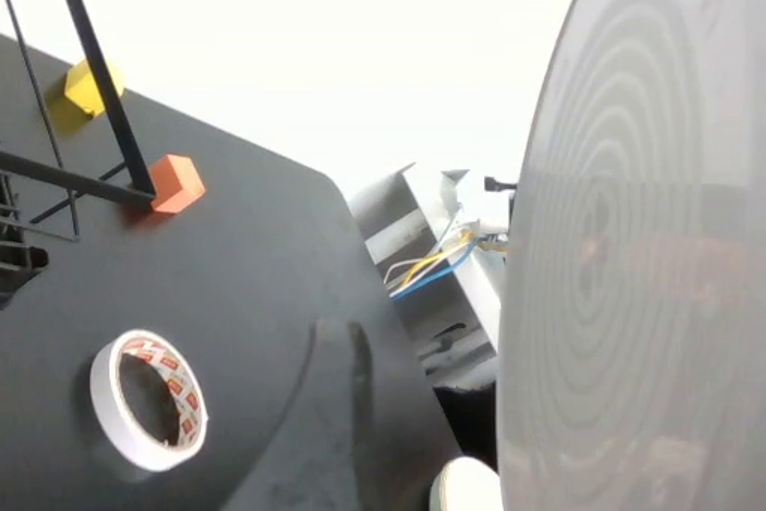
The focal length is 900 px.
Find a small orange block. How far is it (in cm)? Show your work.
Position in the image: (176, 183)
Edges: (176, 154), (179, 211)
Span in pixels = √((179 − 176)² + (211 − 154)²) = 57 px
True span ≈ 5.1 cm
Distance = focal length × true span / span in pixels = 900 × 5.1 / 57 = 80.5 cm
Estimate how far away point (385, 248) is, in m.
1.27
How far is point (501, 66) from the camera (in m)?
1.09
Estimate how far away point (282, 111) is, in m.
1.02
